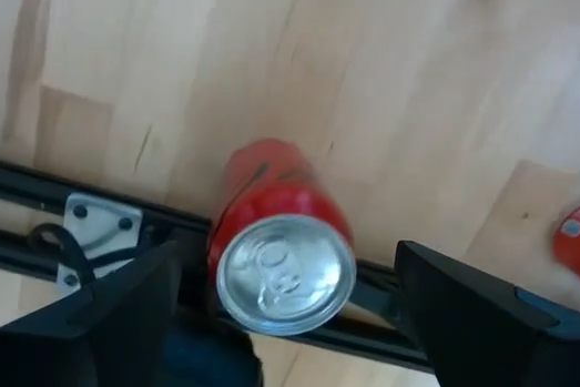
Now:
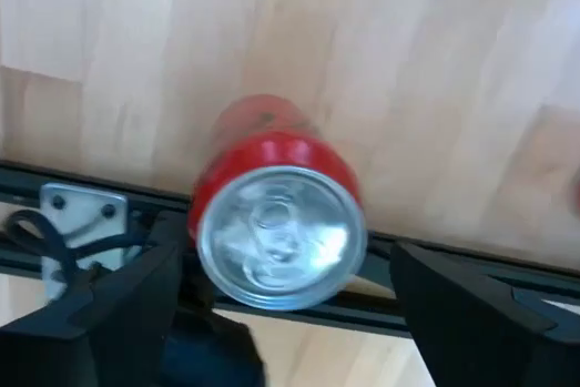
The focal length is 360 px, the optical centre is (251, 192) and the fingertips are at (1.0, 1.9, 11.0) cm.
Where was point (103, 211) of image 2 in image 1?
[120, 223]
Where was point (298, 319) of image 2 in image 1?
[292, 339]
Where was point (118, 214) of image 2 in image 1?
[133, 227]
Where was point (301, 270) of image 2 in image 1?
[301, 301]
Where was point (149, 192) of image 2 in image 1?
[162, 209]
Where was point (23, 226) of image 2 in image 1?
[46, 238]
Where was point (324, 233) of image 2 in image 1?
[321, 272]
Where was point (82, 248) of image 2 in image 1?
[98, 259]
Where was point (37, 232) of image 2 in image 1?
[58, 243]
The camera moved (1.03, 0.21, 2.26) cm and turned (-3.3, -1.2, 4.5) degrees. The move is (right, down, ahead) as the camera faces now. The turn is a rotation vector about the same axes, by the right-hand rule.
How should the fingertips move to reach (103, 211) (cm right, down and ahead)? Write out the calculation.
In image 1: (120, 223)
Lens distortion: small
With the camera's turn undone = (120, 223) rotated by (3.3, 1.2, -4.5) degrees = (131, 212)
Disparity in x = 131 - 103 = 28 px
Pixels from centre = 131 - 251 = -120 px
Depth = (focal length · move right - pixels from centre · move ahead) / disparity = (360 · 1.03 - (-120) · 2.26) / 28 = (370.8 - (-271.2)) / 28 = 642 / 28 = 22.9 cm
Right of the camera = (x - centre x) · depth / focal length = (103 - 251) · 22.9 / 360 = -9.4 cm
Down from the camera = (y - centre y) · depth / focal length = (211 - 192) · 22.9 / 360 = 1.2 cm
Offset = (right, down, depth) - fingertips = (-9.4, 1.2, 22.9) - (1.0, 1.9, 11.0) = (-10.4, -0.7, 11.9) cm
Is that point where the fingertips would close? no
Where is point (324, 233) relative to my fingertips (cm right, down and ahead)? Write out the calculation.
In image 1: (321, 272)
Lens distortion: too large to triangulate
Estimated depth ≈ 12.2 cm
Right of the camera = (x - centre x) · depth / focal length = (324 - 251) · 12.2 / 360 = 2.5 cm
Down from the camera = (y - centre y) · depth / focal length = (233 - 192) · 12.2 / 360 = 1.4 cm
Offset = (right, down, depth) - fingertips = (2.5, 1.4, 12.2) - (1.0, 1.9, 11.0) = (1.5, -0.5, 1.2) cm
Is that point where the fingertips would close? maybe
